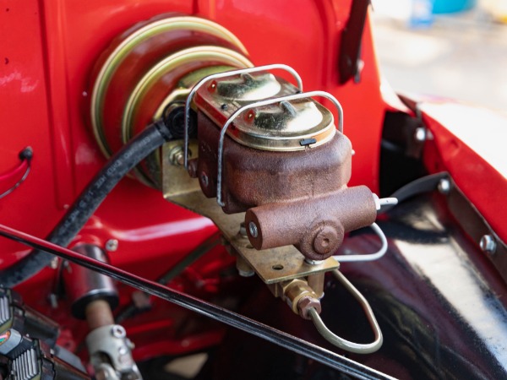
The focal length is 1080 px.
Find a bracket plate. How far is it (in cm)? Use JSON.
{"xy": [230, 223], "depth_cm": 95.2}
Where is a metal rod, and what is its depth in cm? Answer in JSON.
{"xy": [262, 105], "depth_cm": 85.5}
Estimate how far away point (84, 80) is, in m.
1.053
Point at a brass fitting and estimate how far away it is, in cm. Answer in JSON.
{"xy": [297, 295], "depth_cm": 88.6}
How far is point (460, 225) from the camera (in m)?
1.108
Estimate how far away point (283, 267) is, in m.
0.890
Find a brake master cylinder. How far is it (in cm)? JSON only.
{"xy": [277, 162], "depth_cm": 83.7}
